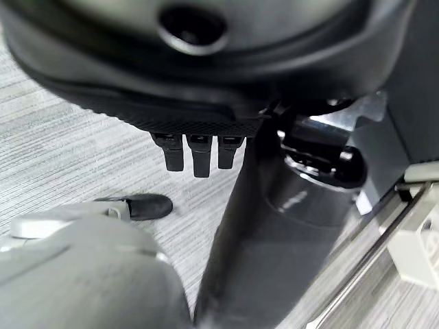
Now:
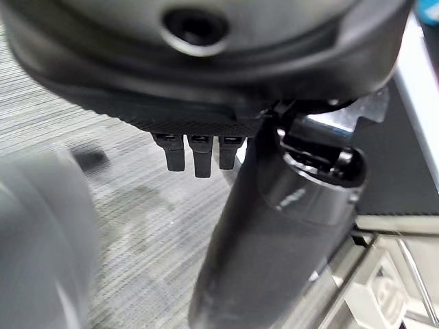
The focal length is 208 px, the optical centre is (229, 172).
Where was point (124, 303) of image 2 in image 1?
[200, 217]
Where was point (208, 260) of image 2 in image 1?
on the gripper
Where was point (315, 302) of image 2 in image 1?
[360, 250]
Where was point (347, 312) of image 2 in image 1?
[390, 265]
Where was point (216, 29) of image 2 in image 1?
on the gripper
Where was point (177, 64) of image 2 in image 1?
on the gripper
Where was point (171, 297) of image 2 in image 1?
hidden
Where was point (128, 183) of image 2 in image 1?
hidden
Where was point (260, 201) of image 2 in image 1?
on the gripper
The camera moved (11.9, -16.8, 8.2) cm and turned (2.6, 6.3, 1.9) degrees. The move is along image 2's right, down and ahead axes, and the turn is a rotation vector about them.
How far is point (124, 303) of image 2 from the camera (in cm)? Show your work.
Same point in image 1: (200, 217)
Lens distortion: small
Corrected for the turn = (200, 217) rotated by (-2.6, -6.3, -1.9) degrees = (177, 229)
Disparity in y = 229 - 303 = -74 px
Pixels from centre = 229 - 172 = 57 px
Depth = (focal length * move down - pixels from centre * move ahead) / disparity = (208 * (-16.8) - 57 * 8.2) / (-74) = (-3494.4 - 467.4) / (-74) = -3961.8 / (-74) = 53.5 cm
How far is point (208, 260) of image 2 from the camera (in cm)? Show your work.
Same point in image 1: it moves with the camera, so can't triangulate
Depth ≈ 8.7 cm
